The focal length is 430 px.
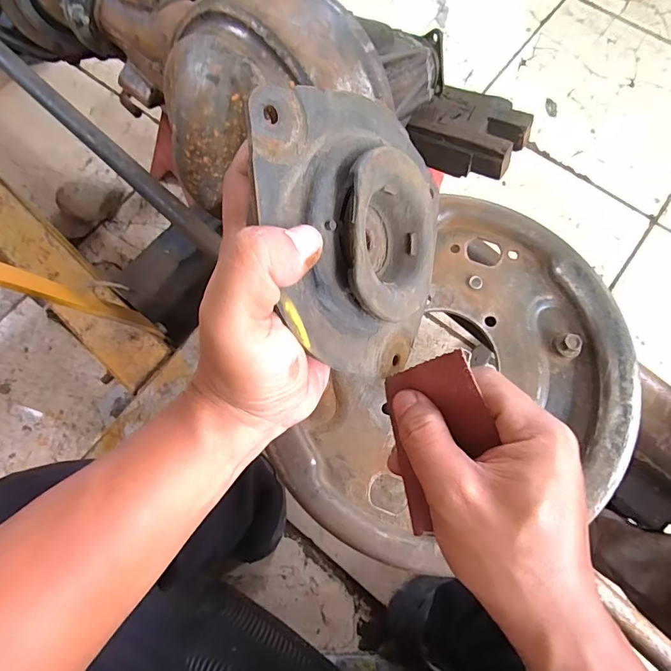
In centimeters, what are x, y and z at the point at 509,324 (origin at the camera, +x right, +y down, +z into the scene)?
(14.5, -0.9, 35.9)

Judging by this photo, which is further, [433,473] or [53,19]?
[53,19]

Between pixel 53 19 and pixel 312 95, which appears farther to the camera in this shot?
pixel 53 19

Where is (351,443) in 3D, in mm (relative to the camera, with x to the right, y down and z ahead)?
(13, 85, 341)

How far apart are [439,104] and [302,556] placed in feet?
2.221

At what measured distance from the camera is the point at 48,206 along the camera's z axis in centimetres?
82.2

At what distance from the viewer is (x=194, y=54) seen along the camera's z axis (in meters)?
0.374

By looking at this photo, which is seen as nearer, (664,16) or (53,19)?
(53,19)

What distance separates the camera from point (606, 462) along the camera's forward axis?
32.1 cm

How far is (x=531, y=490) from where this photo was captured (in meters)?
0.179

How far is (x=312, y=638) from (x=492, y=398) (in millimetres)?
568

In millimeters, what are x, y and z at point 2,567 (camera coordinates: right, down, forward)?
(-129, 89, 166)

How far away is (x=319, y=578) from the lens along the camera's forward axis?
62.7 cm

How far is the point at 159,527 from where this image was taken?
0.188 meters

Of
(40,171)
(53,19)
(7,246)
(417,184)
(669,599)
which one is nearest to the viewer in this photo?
(417,184)

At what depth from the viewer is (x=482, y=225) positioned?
0.378m

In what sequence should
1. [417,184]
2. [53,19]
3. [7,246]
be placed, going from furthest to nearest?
[7,246]
[53,19]
[417,184]

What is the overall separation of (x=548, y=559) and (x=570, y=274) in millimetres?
256

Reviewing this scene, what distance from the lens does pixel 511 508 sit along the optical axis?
0.586 feet

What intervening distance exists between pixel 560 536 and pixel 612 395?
0.201m

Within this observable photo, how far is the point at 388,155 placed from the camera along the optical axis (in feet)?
0.639

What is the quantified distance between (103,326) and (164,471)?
1.482 ft

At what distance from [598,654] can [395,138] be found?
24.6 cm
